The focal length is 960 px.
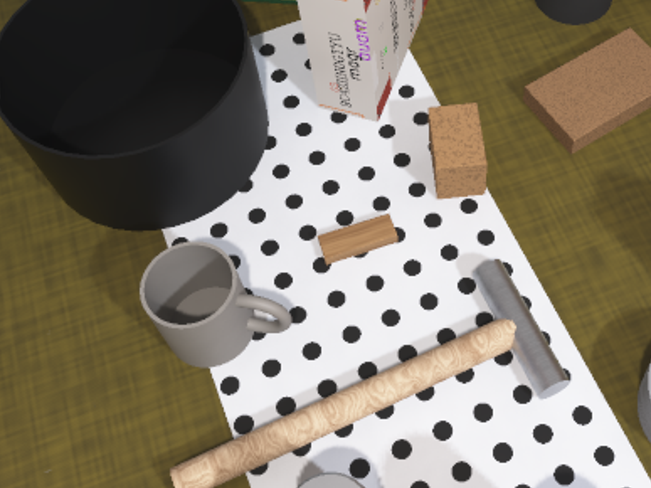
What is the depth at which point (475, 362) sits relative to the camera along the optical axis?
0.718 metres

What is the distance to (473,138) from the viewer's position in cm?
77.2

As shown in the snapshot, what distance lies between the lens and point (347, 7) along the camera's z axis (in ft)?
2.379

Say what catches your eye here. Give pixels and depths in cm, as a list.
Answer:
- pot [103,93]: 89.4 cm

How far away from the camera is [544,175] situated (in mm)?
806

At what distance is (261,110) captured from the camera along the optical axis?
823 mm

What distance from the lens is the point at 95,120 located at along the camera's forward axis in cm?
88.0

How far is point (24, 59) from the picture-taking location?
0.825 metres

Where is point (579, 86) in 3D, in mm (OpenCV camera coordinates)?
(222, -138, 817)

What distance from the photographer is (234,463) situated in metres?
0.700
